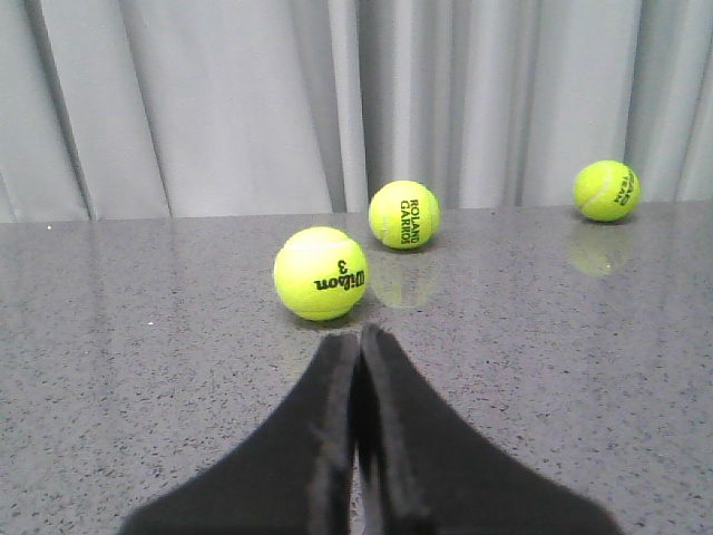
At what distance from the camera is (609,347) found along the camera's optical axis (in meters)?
0.36

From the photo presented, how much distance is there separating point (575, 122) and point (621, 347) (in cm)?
36.8

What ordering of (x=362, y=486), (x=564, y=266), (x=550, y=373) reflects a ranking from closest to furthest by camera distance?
(x=362, y=486) < (x=550, y=373) < (x=564, y=266)

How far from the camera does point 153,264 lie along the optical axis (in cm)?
52.8

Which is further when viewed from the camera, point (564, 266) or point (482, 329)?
point (564, 266)

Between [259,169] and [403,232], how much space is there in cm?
23.1

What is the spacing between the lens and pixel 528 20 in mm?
632

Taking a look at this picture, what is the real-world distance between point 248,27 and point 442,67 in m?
0.23

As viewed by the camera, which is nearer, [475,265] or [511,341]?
[511,341]

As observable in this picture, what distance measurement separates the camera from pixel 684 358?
0.34 metres

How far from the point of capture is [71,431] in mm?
297

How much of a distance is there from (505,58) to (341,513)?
630 millimetres

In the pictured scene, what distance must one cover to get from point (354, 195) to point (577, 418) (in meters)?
0.42

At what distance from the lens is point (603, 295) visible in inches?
16.92

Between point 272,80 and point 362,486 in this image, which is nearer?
point 362,486

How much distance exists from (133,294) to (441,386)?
0.923 feet

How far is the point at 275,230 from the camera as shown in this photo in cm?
61.9

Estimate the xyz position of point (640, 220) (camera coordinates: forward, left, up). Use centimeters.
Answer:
(60.3, -31.0, 2.5)

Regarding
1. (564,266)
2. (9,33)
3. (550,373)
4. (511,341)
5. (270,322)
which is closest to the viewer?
(550,373)

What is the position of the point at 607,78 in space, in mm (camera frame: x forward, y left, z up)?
(624, -283, 186)

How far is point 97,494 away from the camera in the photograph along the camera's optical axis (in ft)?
0.83

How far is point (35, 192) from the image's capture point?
654 millimetres

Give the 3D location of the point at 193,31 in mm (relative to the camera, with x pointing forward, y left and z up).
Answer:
(606, 181, 232)
